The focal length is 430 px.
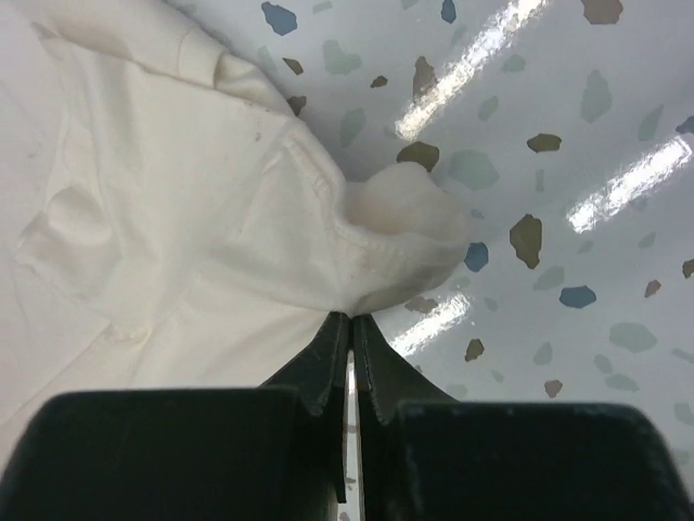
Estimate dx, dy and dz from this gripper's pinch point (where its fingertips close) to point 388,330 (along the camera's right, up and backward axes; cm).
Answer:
(2.1, -1.9, -9.9)

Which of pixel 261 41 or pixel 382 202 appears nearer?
pixel 382 202

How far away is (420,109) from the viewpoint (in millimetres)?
203

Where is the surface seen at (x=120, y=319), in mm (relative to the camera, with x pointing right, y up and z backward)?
(-161, -36, -289)

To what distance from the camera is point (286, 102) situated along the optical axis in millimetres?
225

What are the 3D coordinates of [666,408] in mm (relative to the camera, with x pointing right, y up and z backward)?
(153, -70, -208)

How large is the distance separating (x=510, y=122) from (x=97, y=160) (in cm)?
22.8

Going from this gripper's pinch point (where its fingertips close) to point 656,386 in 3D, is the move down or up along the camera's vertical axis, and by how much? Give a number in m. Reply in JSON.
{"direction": "down", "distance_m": 0.041}

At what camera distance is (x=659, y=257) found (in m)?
0.188

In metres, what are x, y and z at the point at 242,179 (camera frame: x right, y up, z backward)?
(-0.058, 0.045, -0.220)

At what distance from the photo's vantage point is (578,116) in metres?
0.182

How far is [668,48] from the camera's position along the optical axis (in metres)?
0.164

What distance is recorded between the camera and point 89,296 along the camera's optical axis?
0.939ft

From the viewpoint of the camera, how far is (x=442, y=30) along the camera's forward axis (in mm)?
189

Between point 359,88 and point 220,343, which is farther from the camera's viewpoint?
point 220,343

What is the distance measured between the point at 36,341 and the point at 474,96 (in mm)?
374

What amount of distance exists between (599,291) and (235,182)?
0.188m

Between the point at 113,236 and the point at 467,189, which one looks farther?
the point at 113,236

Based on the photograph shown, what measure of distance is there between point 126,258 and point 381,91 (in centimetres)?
18.5

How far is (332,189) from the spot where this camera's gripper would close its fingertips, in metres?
0.069

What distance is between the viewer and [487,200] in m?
0.206

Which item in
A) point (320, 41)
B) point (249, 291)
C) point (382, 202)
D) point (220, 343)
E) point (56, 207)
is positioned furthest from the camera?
point (56, 207)

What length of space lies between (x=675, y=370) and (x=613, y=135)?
11.6cm

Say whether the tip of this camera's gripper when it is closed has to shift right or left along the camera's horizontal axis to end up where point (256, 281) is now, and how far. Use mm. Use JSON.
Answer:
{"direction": "left", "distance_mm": 52}

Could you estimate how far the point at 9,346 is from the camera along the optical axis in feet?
1.178

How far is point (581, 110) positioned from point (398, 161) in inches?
3.30

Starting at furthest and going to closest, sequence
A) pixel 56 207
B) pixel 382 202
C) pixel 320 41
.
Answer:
pixel 56 207 → pixel 320 41 → pixel 382 202
